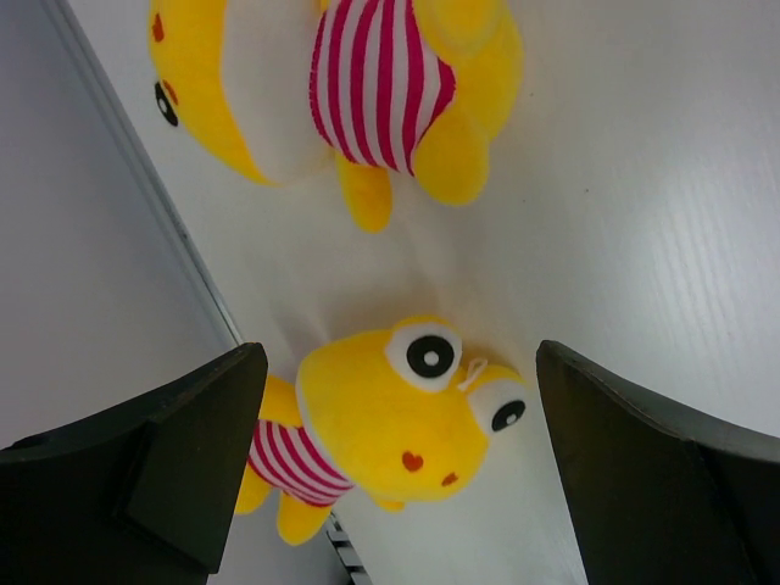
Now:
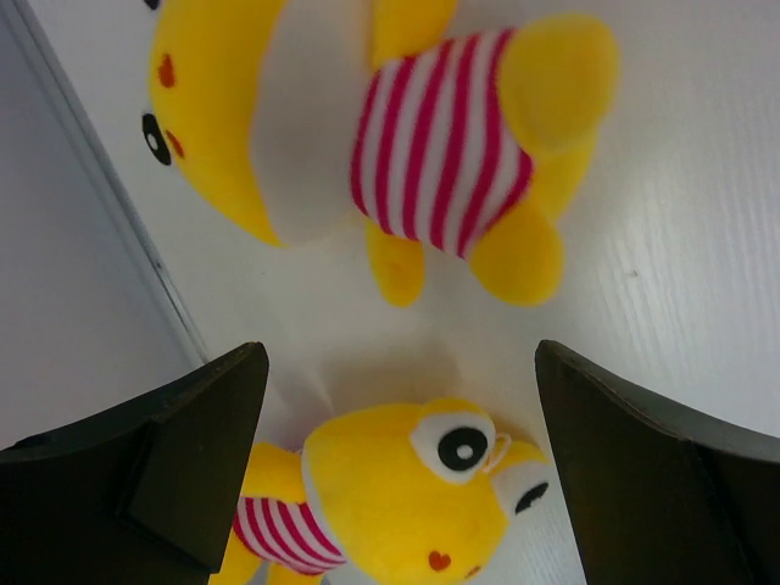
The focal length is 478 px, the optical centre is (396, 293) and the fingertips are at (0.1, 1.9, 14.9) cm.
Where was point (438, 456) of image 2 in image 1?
[407, 363]
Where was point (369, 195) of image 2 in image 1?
[329, 124]
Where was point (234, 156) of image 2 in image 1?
[213, 93]
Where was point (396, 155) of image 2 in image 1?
[342, 80]
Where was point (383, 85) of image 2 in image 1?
[328, 21]
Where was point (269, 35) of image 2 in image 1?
out of view
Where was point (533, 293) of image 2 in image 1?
[466, 191]
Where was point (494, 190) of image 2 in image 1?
[424, 102]
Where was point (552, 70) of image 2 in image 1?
out of view
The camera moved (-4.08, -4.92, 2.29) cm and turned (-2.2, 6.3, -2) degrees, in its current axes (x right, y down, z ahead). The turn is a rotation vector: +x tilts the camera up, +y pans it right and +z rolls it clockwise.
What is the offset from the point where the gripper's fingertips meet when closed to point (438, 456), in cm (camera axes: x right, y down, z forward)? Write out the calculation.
In image 1: (407, 363)
Lens distortion: small
Corrected for the turn = (407, 363) rotated by (2.2, -6.3, 2) degrees = (352, 344)
Parallax in y = 344 − 456 = -112 px
Pixels from centre = 344 − 293 = 51 px
Depth = (focal length × move down − pixels from centre × move ahead) ÷ parallax = (478 × (-4.92) − 51 × 2.29) ÷ (-112) = (-2351.76 − 116.79) ÷ (-112) = -2468.55 ÷ (-112) = 22.0 cm
Right of the camera = (x − centre x) × depth ÷ focal length = (438 − 396) × 22.0 ÷ 478 = 1.9 cm
Down from the camera = (y − centre y) × depth ÷ focal length = (456 − 293) × 22.0 ÷ 478 = 7.5 cm
Offset = (right, down, depth) − fingertips = (1.9, 7.5, 22.0) − (0.1, 1.9, 14.9) = (1.8, 5.6, 7.1) cm
Would the fingertips close on that exact spot? no
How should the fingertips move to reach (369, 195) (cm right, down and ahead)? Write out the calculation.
In image 1: (329, 124)
Lens distortion: small
Corrected for the turn = (329, 124) rotated by (2.2, -6.3, 2) degrees = (279, 96)
Parallax in y = 96 − 195 = -99 px
Pixels from centre = 96 − 293 = -197 px
Depth = (focal length × move down − pixels from centre × move ahead) ÷ parallax = (478 × (-4.92) − (-197) × 2.29) ÷ (-99) = (-2351.76 − (-451.13)) ÷ (-99) = -1900.63 ÷ (-99) = 19.2 cm
Right of the camera = (x − centre x) × depth ÷ focal length = (369 − 396) × 19.2 ÷ 478 = -1.1 cm
Down from the camera = (y − centre y) × depth ÷ focal length = (195 − 293) × 19.2 ÷ 478 = -3.9 cm
Offset = (right, down, depth) − fingertips = (-1.1, -3.9, 19.2) − (0.1, 1.9, 14.9) = (-1.2, -5.8, 4.3) cm
Would the fingertips close on that exact spot? no
